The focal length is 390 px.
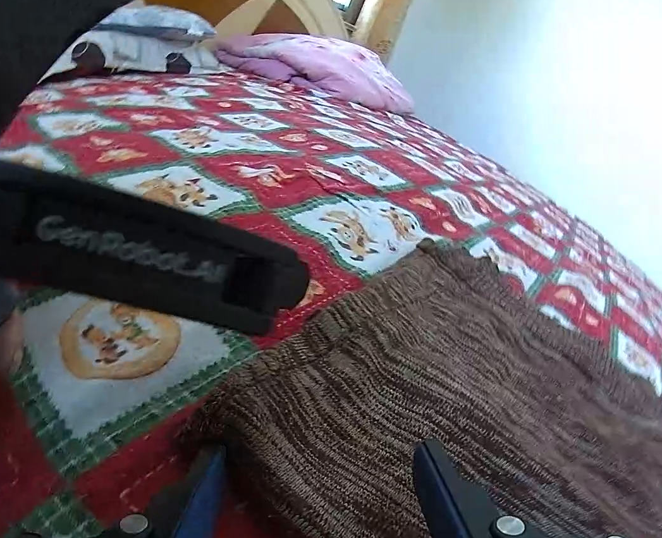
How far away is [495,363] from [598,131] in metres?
2.12

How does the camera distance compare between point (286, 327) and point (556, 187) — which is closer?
point (286, 327)

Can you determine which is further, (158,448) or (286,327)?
(286,327)

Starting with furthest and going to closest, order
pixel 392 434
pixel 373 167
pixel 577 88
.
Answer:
1. pixel 577 88
2. pixel 373 167
3. pixel 392 434

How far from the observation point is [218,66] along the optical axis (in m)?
0.86

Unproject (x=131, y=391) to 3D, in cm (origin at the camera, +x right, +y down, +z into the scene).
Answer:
(-6.5, 3.7, 10.9)

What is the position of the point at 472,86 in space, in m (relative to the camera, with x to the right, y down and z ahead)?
(0.796, -1.077, 1.953)

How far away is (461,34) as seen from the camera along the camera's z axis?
1.89 m

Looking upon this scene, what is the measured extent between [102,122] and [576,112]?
2157 millimetres

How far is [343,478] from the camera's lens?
102mm

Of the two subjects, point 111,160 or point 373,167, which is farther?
point 373,167

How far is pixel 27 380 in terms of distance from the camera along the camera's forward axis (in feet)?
0.31

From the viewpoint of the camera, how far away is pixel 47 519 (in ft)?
0.21

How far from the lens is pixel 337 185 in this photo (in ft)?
1.12

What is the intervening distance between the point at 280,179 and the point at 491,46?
7.107 feet

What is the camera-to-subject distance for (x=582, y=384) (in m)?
0.19

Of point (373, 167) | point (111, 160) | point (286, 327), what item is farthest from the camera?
point (373, 167)

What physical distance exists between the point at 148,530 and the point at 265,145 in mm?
377

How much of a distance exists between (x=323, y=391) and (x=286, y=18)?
144.8cm

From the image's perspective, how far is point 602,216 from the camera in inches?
66.99

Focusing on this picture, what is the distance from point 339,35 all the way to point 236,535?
5.568ft

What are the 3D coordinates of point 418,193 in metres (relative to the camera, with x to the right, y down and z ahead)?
(0.098, -0.088, 0.430)

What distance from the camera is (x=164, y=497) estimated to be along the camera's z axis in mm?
71
